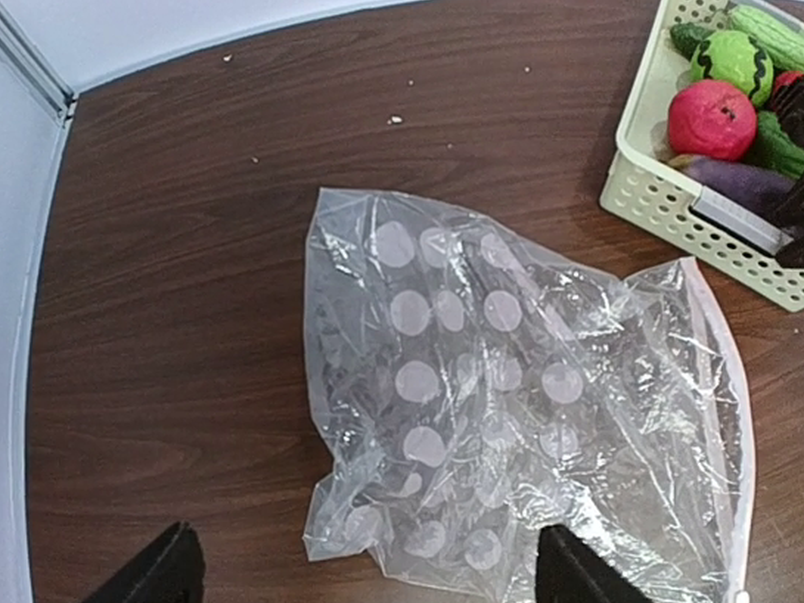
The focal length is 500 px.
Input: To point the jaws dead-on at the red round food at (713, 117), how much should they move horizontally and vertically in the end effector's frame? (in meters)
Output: Right 0.261 m, up 0.090 m.
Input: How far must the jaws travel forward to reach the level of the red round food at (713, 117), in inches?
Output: 10.4 in.
